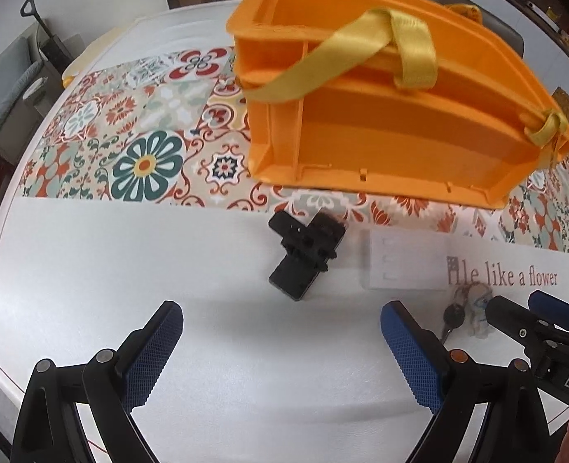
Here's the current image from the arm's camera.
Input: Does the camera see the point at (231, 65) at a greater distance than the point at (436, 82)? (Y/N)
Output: Y
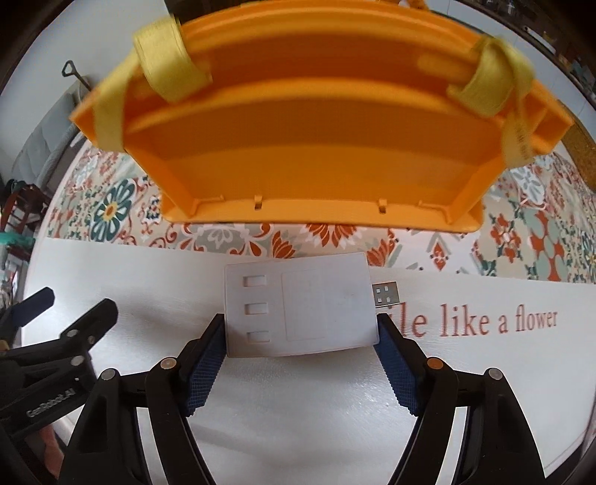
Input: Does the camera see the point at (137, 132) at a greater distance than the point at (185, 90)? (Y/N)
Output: Y
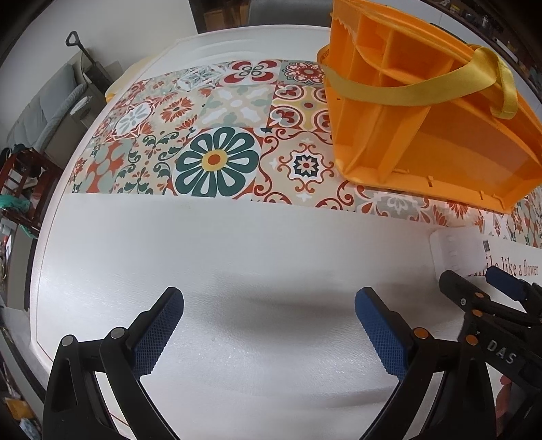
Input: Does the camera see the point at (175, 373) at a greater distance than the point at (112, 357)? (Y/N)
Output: Y
